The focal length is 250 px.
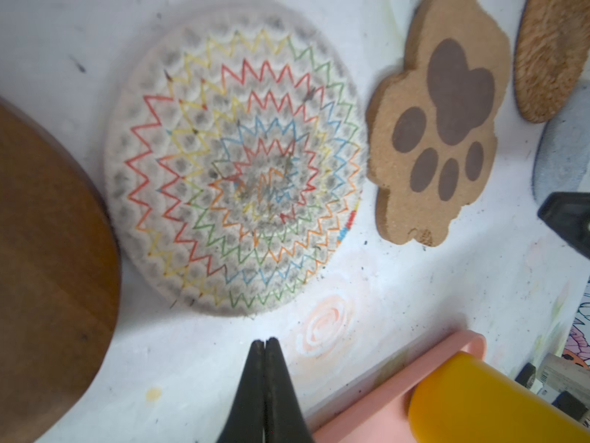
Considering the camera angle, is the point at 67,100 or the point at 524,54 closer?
the point at 67,100

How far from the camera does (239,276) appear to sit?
3.82 inches

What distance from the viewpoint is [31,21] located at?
0.053 meters

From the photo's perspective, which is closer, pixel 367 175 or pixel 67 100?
pixel 67 100

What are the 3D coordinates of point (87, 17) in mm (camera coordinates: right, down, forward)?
(-55, -51, 58)

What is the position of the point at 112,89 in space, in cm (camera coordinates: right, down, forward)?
(-5.3, -3.6, 6.5)

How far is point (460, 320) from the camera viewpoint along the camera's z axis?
0.242m

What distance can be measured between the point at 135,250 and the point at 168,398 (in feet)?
0.222

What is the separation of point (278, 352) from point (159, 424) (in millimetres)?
67

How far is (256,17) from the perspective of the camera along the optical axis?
77 mm

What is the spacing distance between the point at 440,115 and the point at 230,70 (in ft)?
0.380

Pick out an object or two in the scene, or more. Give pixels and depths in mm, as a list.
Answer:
- whitish woven round (234, 169): 85 mm

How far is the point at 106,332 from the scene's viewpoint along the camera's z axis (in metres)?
0.071

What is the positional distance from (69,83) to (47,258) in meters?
0.044

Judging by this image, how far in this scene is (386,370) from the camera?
19.5 centimetres

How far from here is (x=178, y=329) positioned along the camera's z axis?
0.096m

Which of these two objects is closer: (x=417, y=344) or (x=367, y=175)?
(x=367, y=175)

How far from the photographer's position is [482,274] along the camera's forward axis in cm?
24.2
